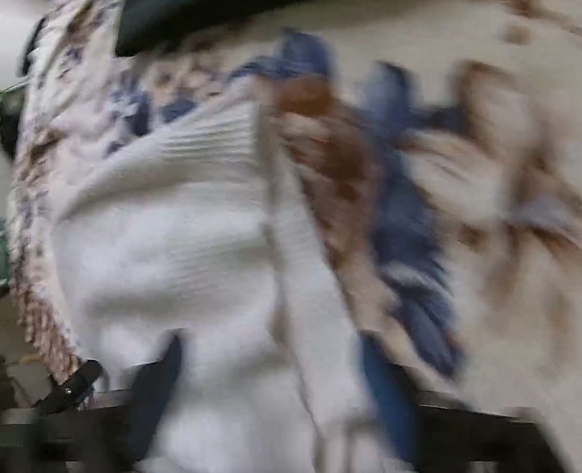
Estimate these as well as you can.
Operator: How far off is pixel 391,219 from whoever took this picture (m)?
Robot: 0.17 m
Operator: Am I right that pixel 480,118 is closer to the camera than pixel 197,36, or not?
Robot: Yes
Operator: Looking at this photo, what's the depth of pixel 355,211 (m)?
Robot: 0.18 m
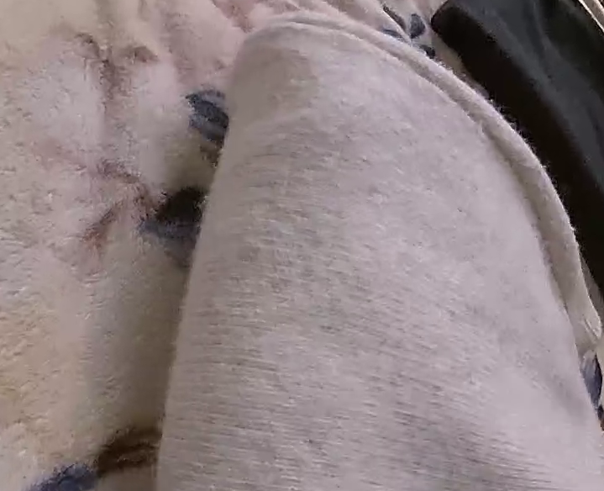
Operator: How far off is pixel 18,148 from whoever took this picture (m)?
Robot: 0.14 m
Operator: Am I right that pixel 22,475 is closer to the camera than pixel 115,239, or not?
Robot: Yes
Operator: Looking at this photo, what's the depth of pixel 163,99 (m)?
Robot: 0.18 m
